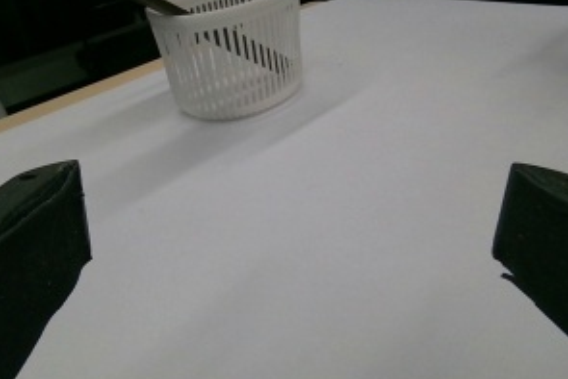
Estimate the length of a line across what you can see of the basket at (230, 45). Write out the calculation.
Physical span ≈ 12.3 cm
Edges: (153, 31), (299, 31)
Apparent span = 299 - 153 = 146 px
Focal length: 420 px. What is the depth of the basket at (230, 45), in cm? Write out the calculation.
Distance = focal length * physical span / apparent span = 420 * 12.3 / 146 = 35.4 cm
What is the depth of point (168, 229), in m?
0.26
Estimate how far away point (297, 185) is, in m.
0.28
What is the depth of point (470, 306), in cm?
19.0
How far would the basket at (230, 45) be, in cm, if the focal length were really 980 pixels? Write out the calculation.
Distance = focal length * physical span / apparent span = 980 * 12.3 / 146 = 82.6 cm
